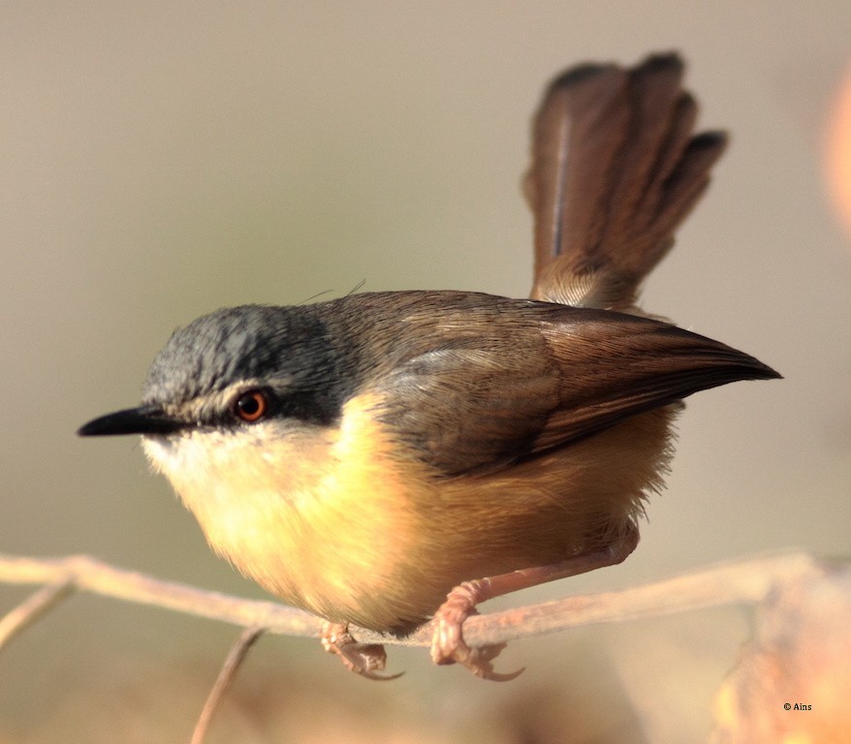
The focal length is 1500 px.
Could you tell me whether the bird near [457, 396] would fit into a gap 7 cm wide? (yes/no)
Yes.
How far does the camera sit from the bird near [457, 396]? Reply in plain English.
The depth of the bird near [457, 396] is 17.9 cm.
